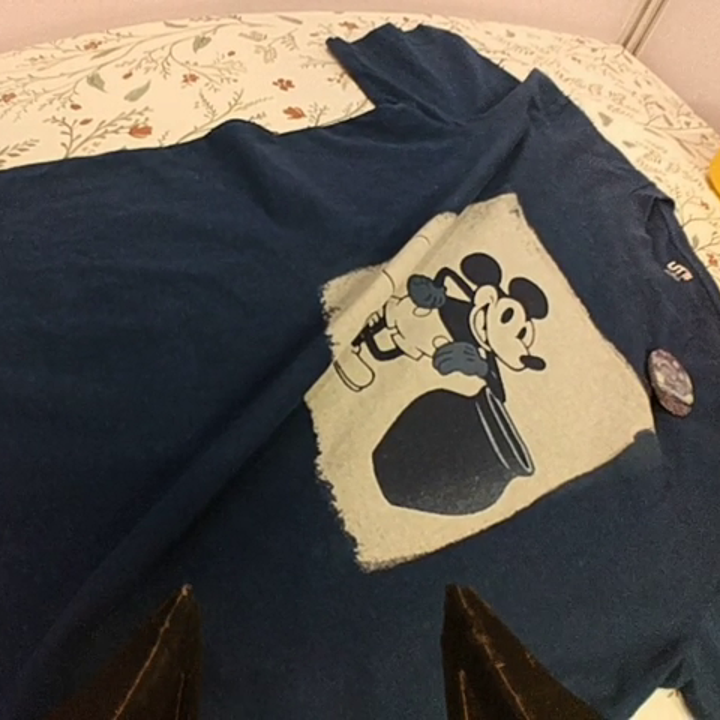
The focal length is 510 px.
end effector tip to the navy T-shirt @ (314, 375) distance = 12.4 cm
